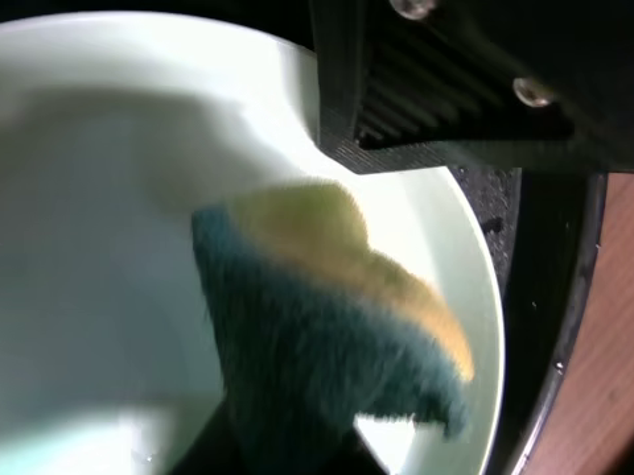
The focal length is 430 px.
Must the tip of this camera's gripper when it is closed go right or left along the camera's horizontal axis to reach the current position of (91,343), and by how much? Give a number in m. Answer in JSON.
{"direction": "left", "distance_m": 0.051}

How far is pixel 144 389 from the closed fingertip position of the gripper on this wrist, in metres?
0.045

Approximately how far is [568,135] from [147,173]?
9.1 cm

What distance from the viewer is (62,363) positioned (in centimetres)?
10.6

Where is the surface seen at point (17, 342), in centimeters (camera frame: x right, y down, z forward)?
(-7.5, 2.6, 10.1)

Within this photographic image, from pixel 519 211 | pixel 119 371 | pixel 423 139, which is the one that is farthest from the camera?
pixel 519 211

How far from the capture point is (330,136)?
0.344ft

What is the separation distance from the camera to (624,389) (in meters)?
0.213

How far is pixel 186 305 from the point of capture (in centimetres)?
11.8

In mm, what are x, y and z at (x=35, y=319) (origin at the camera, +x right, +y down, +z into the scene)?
(-71, 21, 102)

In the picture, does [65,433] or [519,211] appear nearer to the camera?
[65,433]

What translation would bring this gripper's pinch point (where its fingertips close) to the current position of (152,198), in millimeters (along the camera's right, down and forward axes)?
(-34, -44, 15)

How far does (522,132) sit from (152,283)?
0.093 metres

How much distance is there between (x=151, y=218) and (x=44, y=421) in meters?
0.060

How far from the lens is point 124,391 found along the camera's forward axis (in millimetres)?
113

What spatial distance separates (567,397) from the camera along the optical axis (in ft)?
0.643

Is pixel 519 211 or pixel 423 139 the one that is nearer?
pixel 423 139

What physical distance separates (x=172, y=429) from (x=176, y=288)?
4.2 cm

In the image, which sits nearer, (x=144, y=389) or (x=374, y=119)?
(x=374, y=119)

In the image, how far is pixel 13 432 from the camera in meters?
0.102

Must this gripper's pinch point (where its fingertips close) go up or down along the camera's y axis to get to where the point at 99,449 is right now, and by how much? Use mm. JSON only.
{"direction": "down", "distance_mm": 24}

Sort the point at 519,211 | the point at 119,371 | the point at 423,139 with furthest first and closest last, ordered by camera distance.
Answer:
the point at 519,211, the point at 119,371, the point at 423,139

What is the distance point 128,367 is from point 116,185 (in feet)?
0.163

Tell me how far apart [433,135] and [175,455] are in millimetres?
111

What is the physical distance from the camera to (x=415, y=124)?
86mm

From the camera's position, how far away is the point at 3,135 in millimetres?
91

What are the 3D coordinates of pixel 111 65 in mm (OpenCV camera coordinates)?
(-45, -38, 90)
